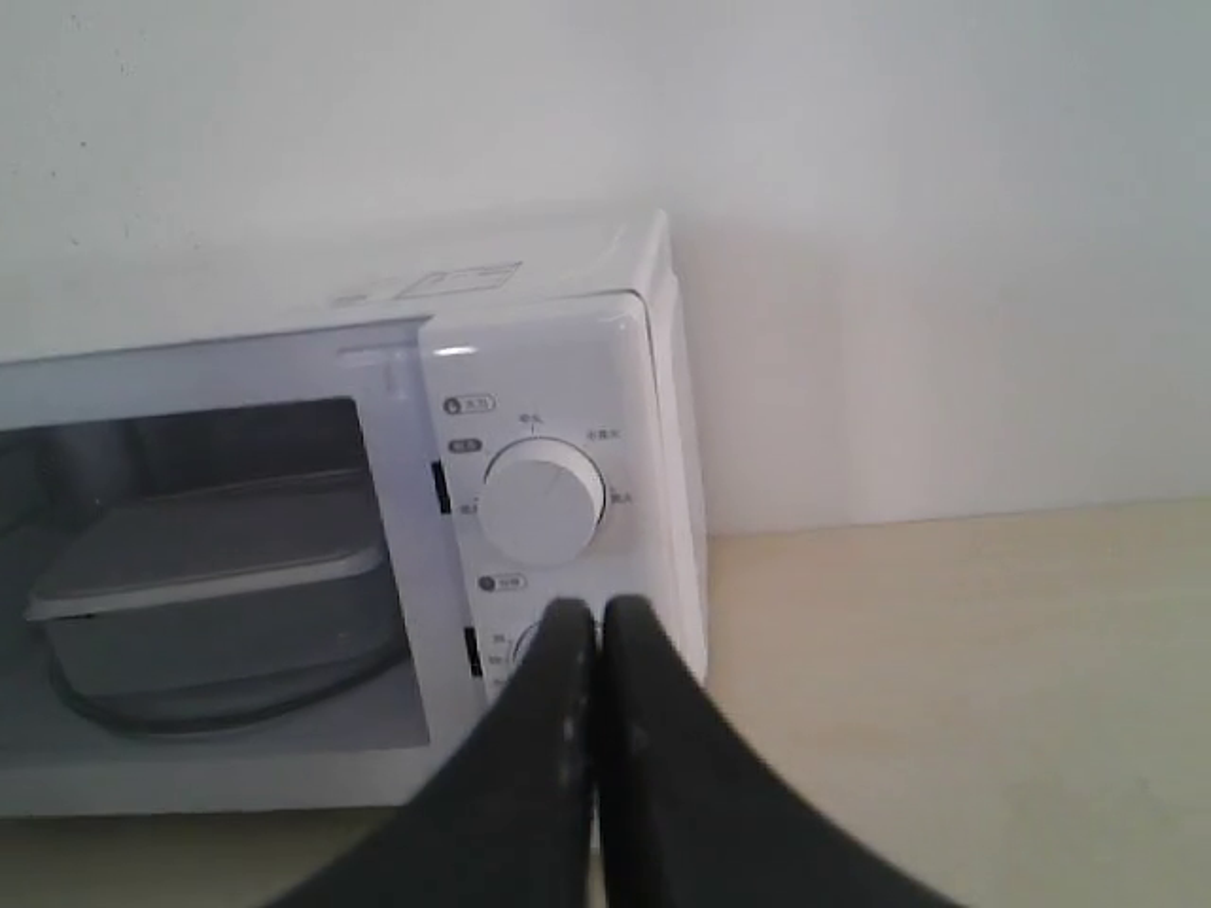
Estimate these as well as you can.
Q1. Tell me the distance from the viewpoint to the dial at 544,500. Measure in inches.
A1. 13 in

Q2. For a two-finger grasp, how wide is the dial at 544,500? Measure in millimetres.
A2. 44 mm

